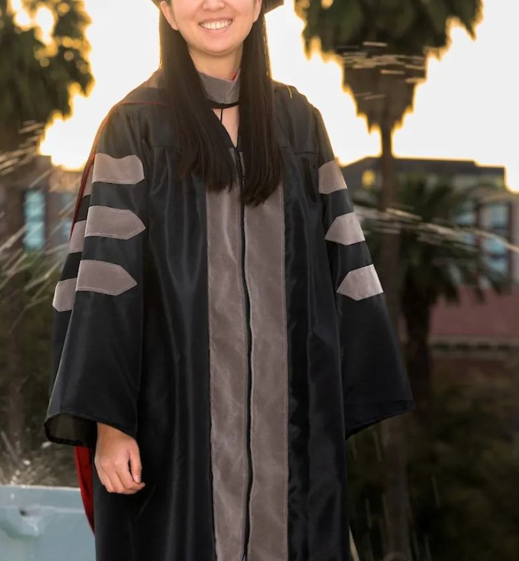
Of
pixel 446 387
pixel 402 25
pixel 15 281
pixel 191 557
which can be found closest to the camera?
pixel 191 557

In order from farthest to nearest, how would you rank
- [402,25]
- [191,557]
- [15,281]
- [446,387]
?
1. [446,387]
2. [15,281]
3. [402,25]
4. [191,557]

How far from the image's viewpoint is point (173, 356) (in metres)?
2.11

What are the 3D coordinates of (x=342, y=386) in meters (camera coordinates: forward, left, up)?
(2.25, -0.14, -0.18)

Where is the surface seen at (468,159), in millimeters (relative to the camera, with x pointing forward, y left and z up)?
(36333, -5747, 3337)

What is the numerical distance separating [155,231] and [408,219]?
30414mm

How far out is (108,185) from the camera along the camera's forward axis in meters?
2.12

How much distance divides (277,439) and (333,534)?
19 centimetres

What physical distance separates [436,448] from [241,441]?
114 ft

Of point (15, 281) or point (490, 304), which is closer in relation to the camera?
point (15, 281)

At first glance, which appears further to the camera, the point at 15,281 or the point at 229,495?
the point at 15,281

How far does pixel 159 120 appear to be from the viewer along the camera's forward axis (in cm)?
219

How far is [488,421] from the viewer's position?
38622 mm

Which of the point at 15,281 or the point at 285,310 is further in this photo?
the point at 15,281

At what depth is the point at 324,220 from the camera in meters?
2.28

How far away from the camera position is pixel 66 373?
2046mm

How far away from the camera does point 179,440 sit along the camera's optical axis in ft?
6.91

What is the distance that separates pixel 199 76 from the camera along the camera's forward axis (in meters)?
2.25

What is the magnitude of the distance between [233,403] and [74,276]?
0.33m

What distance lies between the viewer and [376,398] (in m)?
2.27

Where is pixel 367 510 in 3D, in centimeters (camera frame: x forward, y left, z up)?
(3378, -276, -585)

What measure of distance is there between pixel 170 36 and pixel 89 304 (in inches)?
20.4

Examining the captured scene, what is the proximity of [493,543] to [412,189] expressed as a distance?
1047cm
